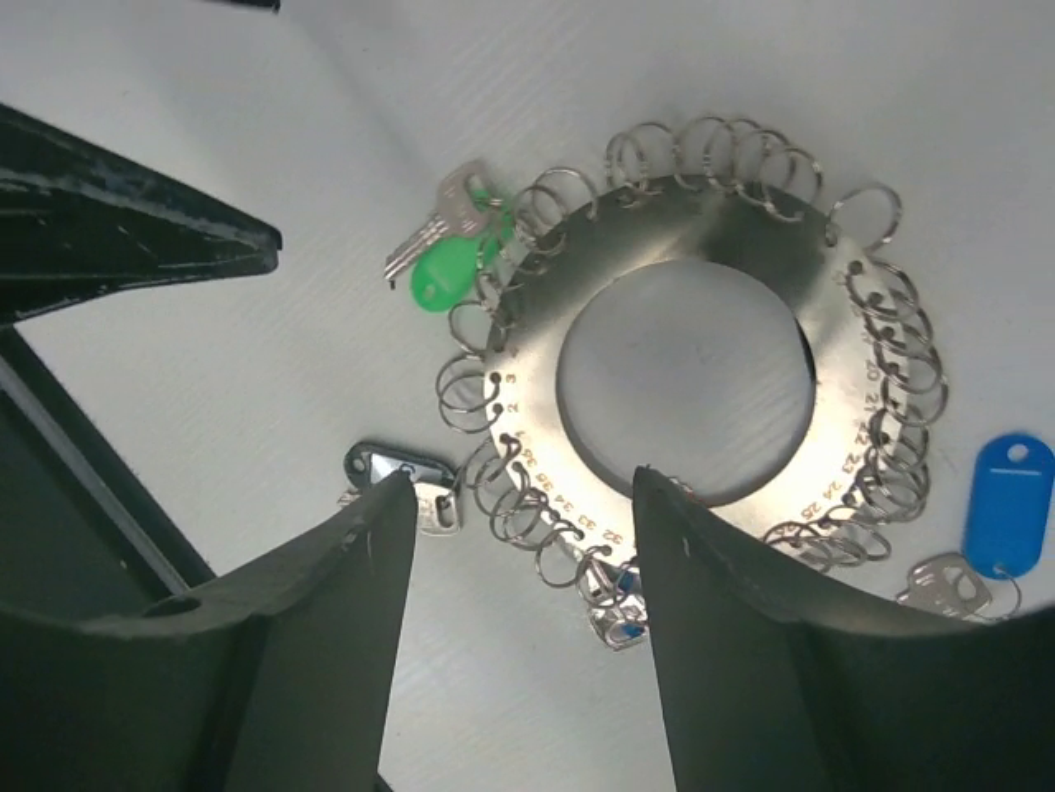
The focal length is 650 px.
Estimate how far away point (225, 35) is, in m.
0.229
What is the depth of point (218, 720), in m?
0.057
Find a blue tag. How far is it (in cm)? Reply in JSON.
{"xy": [1016, 462], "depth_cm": 20.1}
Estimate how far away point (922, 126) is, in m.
0.188
